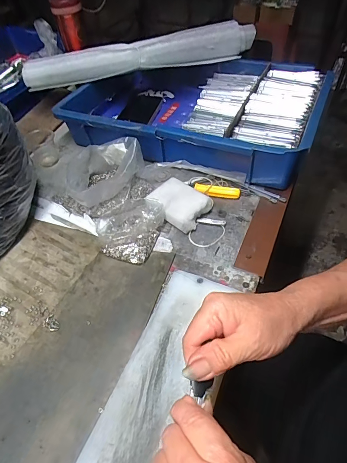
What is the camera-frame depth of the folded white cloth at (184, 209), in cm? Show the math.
Edge pixels: (152, 191), (196, 227)
True size parallel to the image plane ≈ 8.3 cm
Size in pixels = √((196 - 152)² + (227 - 191)²) = 57 px
Focal length ≈ 310 px
Depth = focal length × true size / size in pixels = 310 × 8.3 / 57 = 45.1 cm
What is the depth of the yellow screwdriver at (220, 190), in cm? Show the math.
Edge pixels: (194, 188), (240, 194)
True size parallel to the image plane ≈ 7.1 cm
Size in pixels = √((240 - 194)² + (194 - 188)²) = 46 px
Depth = focal length × true size / size in pixels = 310 × 7.1 / 46 = 47.8 cm
